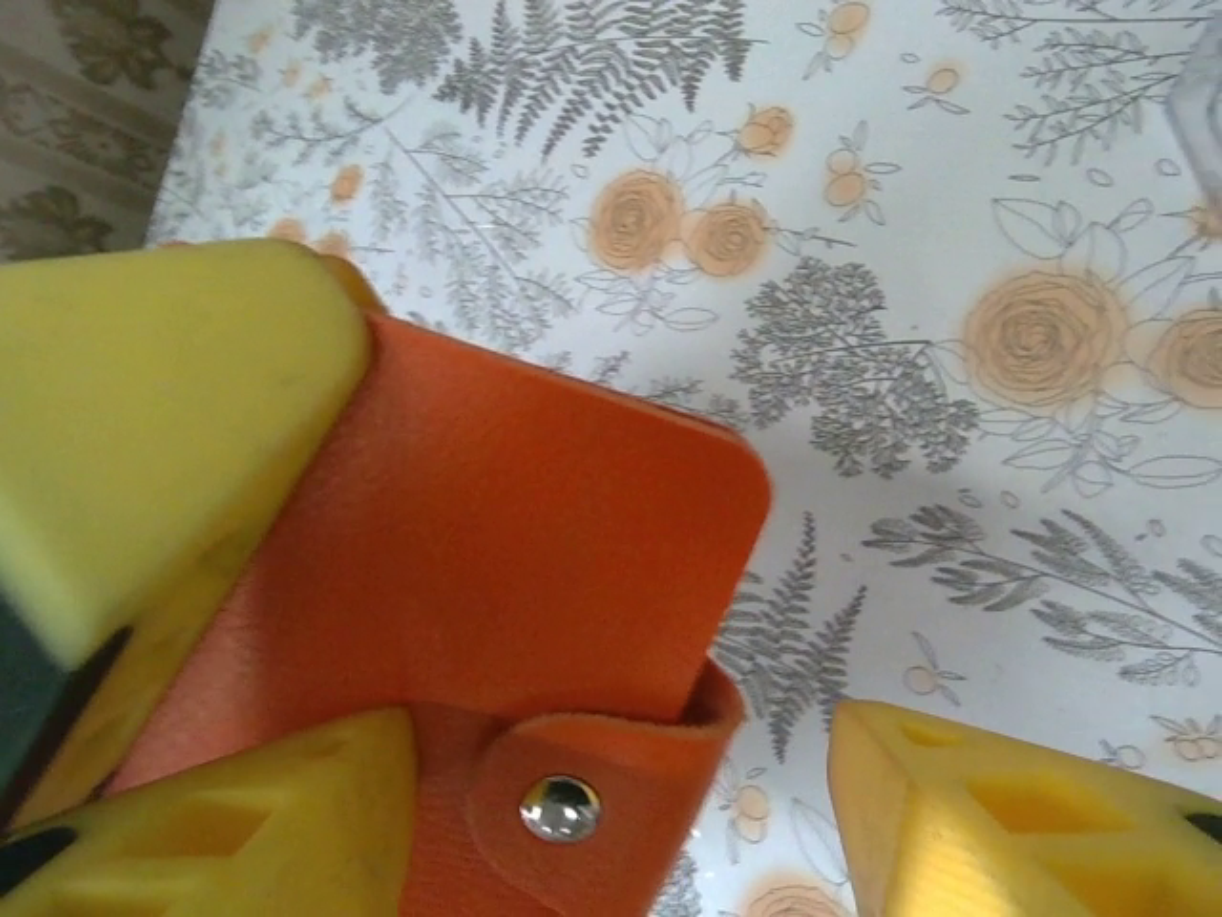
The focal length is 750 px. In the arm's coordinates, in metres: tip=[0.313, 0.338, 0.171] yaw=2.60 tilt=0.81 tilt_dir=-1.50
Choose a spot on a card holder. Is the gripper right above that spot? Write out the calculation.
Card holder: at (499, 554)
Spot straight below the gripper: (626, 742)
Error right in the picture ~ -0.002 m
Error up in the picture ~ 0.023 m
Picture right, in the arm's axes = (cos(yaw), sin(yaw)) = (cos(2.60), sin(2.60)) = (-0.857, 0.516)
Picture up, in the arm's axes = (-sin(yaw), cos(yaw)) = (-0.516, -0.857)
Move = error right * picture right + error up * picture up = -0.002 * (-0.857, 0.516) + 0.023 * (-0.516, -0.857) = (-0.010, -0.021) m
New position = tip + move = (0.313, 0.338) + (-0.010, -0.021) = (0.303, 0.317) m
Distance to move = sqrt((-0.010)**2 + (-0.021)**2) = 0.023 m
Lined up (within 0.02 m)? 0.023 >= 0.02, so no
